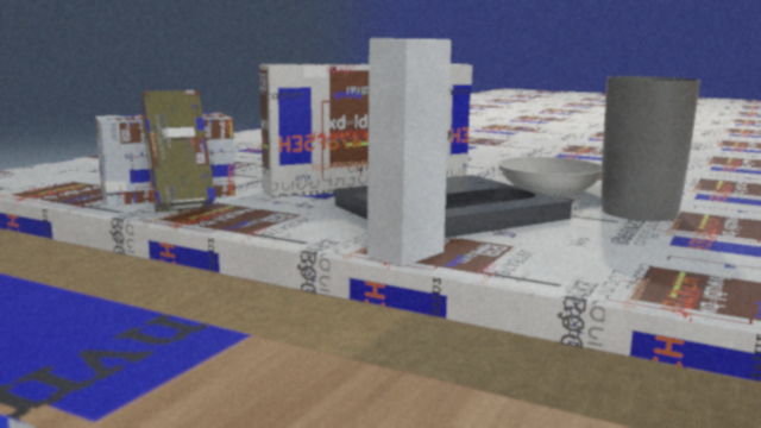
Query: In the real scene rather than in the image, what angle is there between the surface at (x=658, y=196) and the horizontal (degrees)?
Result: 86 degrees.
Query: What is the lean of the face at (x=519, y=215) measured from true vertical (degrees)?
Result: 1 degree.
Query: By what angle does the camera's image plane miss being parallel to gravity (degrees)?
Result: 14 degrees.
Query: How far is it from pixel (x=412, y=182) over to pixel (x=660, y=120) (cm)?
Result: 23.5 centimeters.
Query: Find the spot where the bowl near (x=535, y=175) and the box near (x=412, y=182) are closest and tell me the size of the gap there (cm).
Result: 18.9 centimeters.
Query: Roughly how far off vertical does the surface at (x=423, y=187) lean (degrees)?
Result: 0 degrees.
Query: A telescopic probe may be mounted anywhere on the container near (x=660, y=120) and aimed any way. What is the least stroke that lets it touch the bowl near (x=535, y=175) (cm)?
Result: 1.8 centimeters.
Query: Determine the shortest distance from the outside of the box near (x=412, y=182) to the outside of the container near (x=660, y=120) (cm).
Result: 18.4 centimeters.
